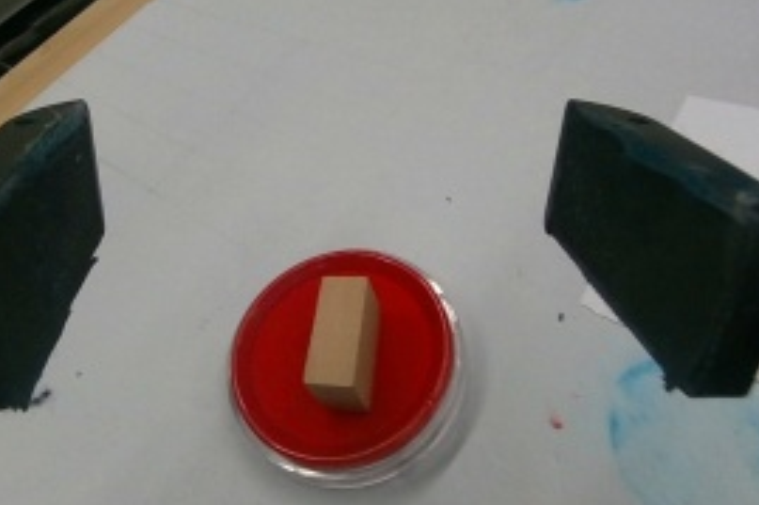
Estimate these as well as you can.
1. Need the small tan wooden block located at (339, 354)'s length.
approx. 3.8 centimeters
